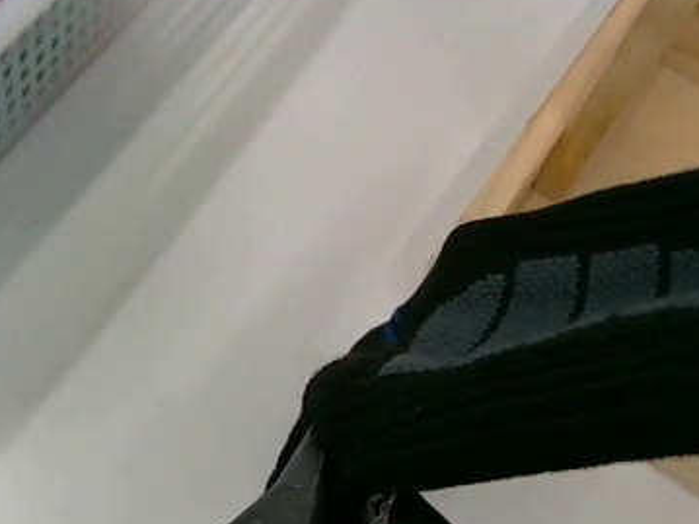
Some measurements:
Question: How far into the scene is the spot at (240, 203), counting from the camera, in centimetres? Format: JSON
Answer: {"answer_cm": 37.6}

Question: Depth of the spot at (0, 507) from the viewer, in centimetres? Format: JSON
Answer: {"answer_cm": 29.6}

Question: Give me the range from the camera to the spot at (359, 318). In centimetres, please. Format: JSON
Answer: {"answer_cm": 35.4}

Question: the depth at the spot at (22, 10), in centimetres? Format: JSON
Answer: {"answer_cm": 28.2}

Question: Range to the spot at (585, 487), in centimetres? Format: JSON
Answer: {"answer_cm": 32.7}

Question: Which one is more in the foreground, the spot at (180, 92) or the spot at (331, 345)? Format: JSON
Answer: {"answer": "spot at (331, 345)"}

